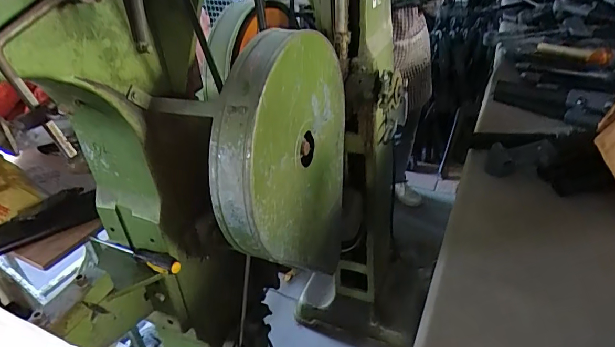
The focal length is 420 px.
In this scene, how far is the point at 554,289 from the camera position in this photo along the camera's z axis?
27.42 inches

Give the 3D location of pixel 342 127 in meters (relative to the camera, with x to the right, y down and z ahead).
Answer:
(0.081, -0.105, 0.960)

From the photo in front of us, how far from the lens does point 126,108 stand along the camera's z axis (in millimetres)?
641

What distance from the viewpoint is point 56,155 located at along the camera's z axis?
133.5 centimetres

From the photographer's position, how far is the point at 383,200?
4.446 ft

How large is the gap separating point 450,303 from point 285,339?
3.455 feet

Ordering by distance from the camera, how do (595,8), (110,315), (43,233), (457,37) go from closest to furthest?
(110,315)
(43,233)
(595,8)
(457,37)

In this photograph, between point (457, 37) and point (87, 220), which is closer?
point (87, 220)

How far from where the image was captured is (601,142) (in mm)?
896

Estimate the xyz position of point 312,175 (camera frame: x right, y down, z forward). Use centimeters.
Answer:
(1.0, 0.5, 86.5)

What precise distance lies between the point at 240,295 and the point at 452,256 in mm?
449

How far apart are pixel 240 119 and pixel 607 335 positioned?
2.066 feet

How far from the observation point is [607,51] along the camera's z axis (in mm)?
1705

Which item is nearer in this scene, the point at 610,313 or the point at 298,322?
the point at 610,313

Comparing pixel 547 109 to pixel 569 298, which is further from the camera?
pixel 547 109

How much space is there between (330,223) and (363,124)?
32.6 centimetres

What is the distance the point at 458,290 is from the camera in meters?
0.755

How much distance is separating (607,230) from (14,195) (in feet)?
4.504

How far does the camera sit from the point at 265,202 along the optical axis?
26.17 inches

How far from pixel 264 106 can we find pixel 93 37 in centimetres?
25.2

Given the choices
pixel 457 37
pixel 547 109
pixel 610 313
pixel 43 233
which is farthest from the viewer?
pixel 457 37

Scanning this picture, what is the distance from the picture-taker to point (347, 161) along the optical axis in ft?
3.971

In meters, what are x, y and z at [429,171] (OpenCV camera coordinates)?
(0.704, -0.011, 2.422)
